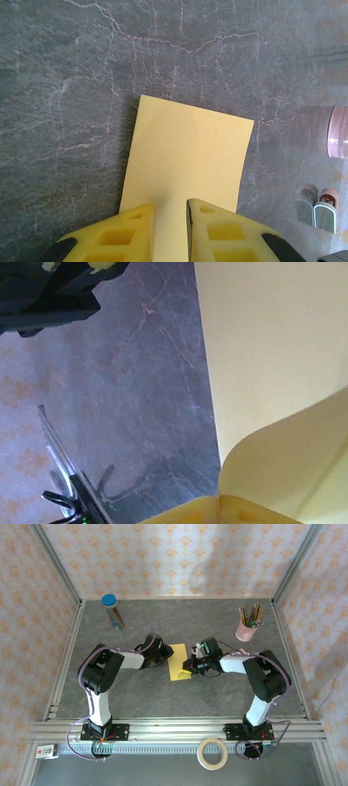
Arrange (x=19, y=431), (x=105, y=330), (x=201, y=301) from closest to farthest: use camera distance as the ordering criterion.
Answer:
(x=201, y=301)
(x=105, y=330)
(x=19, y=431)

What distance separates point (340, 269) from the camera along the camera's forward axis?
0.085 metres

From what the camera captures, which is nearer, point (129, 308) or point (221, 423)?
point (221, 423)

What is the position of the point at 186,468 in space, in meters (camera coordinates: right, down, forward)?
(0.007, 0.037, 0.202)

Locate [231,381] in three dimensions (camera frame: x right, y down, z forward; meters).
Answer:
(0.021, -0.004, 0.140)

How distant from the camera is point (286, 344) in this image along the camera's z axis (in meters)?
0.109

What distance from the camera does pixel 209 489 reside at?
185 millimetres

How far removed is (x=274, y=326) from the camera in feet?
0.364

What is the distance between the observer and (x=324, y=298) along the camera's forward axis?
0.301 ft

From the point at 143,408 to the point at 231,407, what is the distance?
0.097 m

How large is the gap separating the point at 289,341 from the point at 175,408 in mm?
92

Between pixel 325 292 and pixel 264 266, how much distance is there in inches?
0.90

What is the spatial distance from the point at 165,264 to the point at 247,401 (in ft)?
0.216

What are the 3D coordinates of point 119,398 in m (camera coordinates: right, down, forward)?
(-0.035, 0.003, 0.271)

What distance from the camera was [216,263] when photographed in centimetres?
12.7

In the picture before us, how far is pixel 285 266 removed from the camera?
0.328 ft

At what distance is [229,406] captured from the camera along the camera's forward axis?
0.146 metres

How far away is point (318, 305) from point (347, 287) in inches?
0.41

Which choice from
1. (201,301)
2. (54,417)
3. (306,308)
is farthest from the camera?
(54,417)

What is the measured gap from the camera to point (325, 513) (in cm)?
11.5

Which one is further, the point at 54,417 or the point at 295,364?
the point at 54,417

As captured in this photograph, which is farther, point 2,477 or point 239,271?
point 2,477

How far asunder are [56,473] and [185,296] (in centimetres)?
57.4
